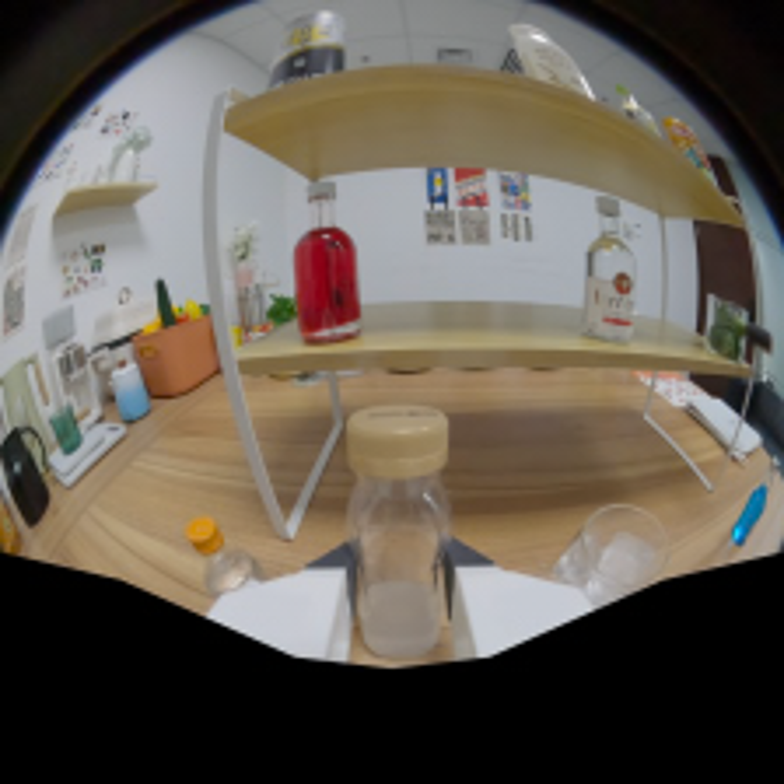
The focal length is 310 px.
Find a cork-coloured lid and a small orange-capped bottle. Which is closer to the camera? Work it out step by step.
Cork-coloured lid: at (383, 442), depth ≈ 9.2 cm
Small orange-capped bottle: at (225, 568), depth ≈ 12.2 cm
Depths: 9.2 < 12.2
Closer: cork-coloured lid
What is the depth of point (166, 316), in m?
0.48
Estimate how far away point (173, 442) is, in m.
0.38
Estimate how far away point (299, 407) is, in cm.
47.1
